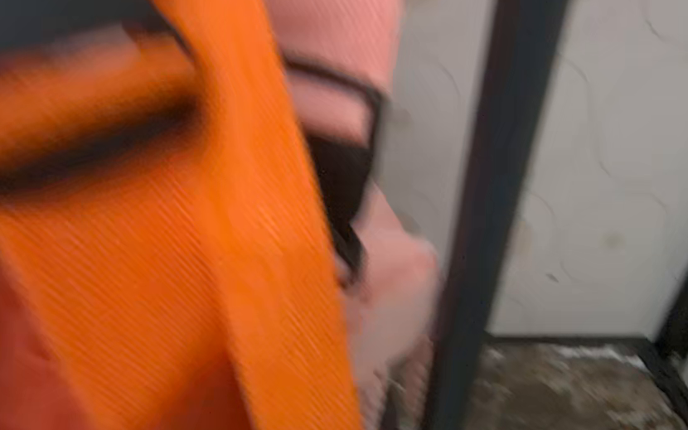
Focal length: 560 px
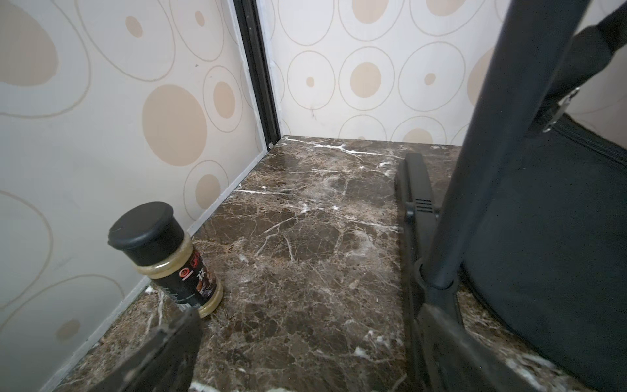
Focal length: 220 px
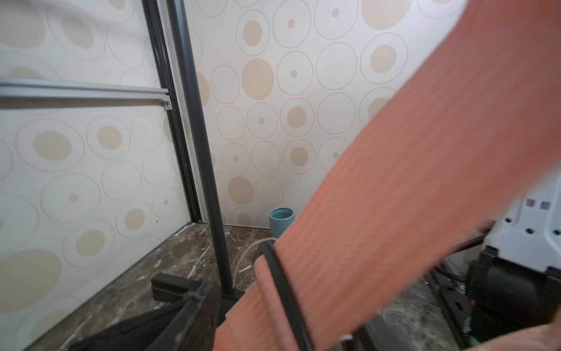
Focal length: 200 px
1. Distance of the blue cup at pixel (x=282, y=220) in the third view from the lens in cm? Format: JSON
{"result_cm": 53.7}
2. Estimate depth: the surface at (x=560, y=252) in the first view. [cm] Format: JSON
{"result_cm": 57.3}
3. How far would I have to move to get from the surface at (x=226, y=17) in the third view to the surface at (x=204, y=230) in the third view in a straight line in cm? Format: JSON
{"result_cm": 61.6}
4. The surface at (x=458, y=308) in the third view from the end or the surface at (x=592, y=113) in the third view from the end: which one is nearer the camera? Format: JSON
{"result": "surface at (x=458, y=308) in the third view from the end"}
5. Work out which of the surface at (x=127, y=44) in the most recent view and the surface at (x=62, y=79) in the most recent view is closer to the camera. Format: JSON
{"result": "surface at (x=62, y=79) in the most recent view"}
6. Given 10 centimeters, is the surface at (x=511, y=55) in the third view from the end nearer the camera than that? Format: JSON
{"result": false}
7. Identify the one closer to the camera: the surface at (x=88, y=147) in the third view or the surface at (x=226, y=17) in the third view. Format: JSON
{"result": "surface at (x=88, y=147) in the third view"}
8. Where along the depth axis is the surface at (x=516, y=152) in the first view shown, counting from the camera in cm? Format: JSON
{"result_cm": 18.6}
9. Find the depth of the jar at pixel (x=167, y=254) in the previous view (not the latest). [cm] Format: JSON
{"result_cm": 15.9}
